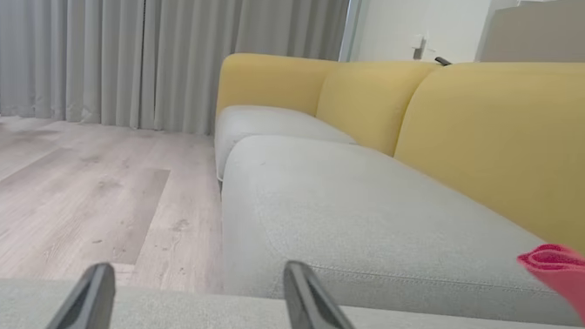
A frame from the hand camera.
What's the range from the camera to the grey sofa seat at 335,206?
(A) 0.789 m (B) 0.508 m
(A)

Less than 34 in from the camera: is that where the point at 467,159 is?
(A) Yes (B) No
(B)

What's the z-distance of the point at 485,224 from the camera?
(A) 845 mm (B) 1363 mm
(A)

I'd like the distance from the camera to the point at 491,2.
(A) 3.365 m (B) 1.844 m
(B)

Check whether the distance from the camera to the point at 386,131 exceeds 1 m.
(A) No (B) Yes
(B)

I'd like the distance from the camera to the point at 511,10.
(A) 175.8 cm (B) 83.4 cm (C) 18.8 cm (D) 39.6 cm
(A)

